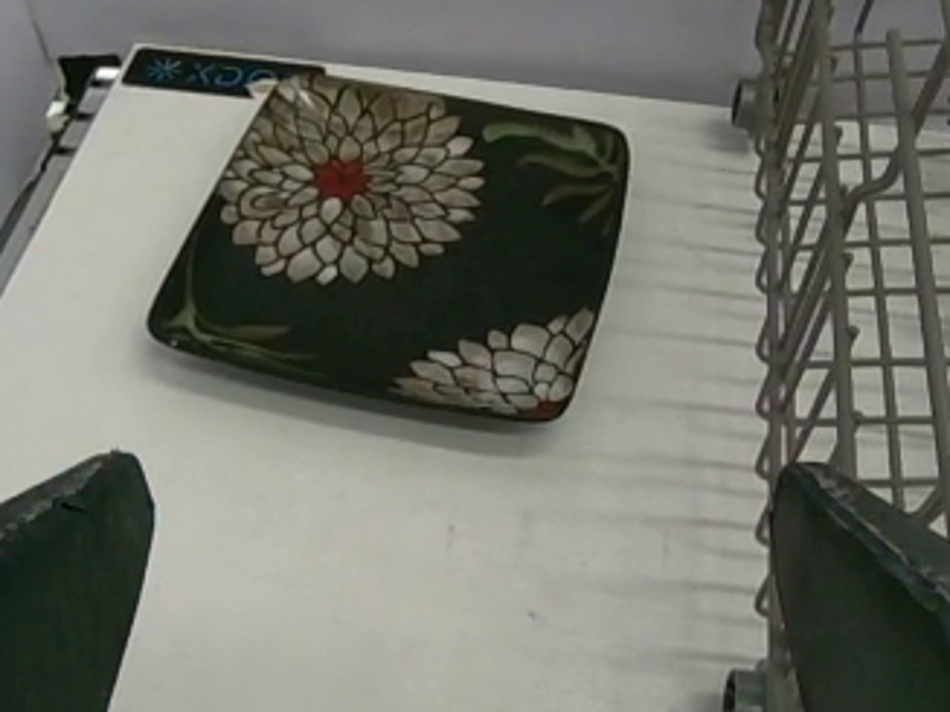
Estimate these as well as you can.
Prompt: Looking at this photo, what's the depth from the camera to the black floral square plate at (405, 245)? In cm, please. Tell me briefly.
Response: It's about 55.1 cm away.

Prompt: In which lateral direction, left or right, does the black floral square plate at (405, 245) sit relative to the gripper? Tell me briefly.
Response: Looks like left.

